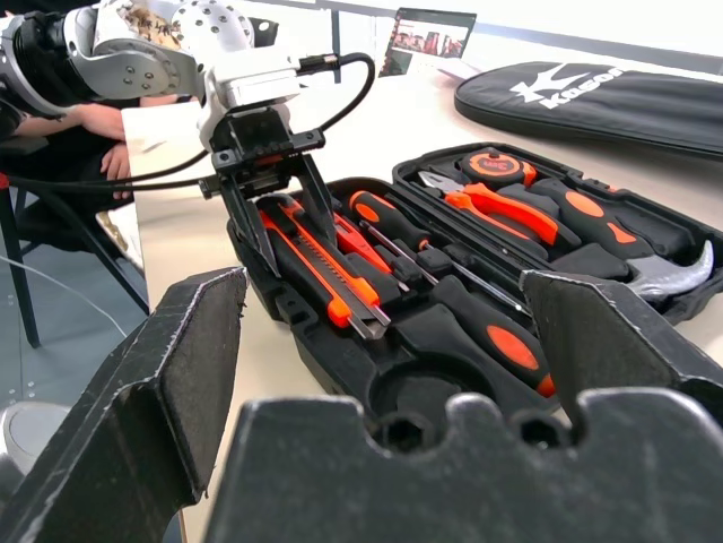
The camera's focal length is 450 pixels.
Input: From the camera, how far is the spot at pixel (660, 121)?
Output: It's 45.0 centimetres away.
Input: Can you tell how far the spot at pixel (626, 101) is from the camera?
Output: Roughly 49.5 centimetres.
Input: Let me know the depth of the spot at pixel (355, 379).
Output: 21.3 centimetres from the camera.
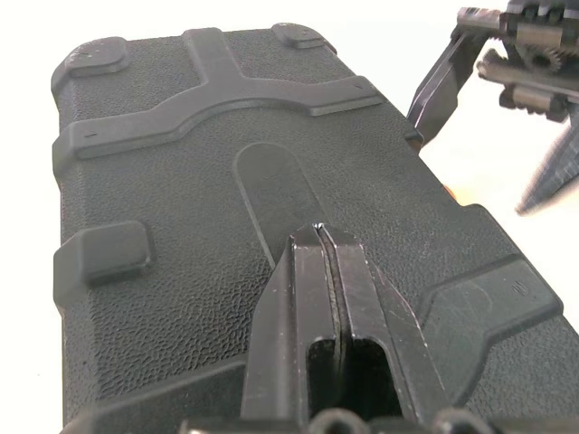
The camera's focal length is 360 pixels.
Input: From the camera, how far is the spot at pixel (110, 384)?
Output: It's 8.2 centimetres away.
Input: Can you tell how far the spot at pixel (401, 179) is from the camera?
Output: Roughly 12.9 centimetres.
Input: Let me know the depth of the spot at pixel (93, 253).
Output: 9.8 centimetres from the camera.
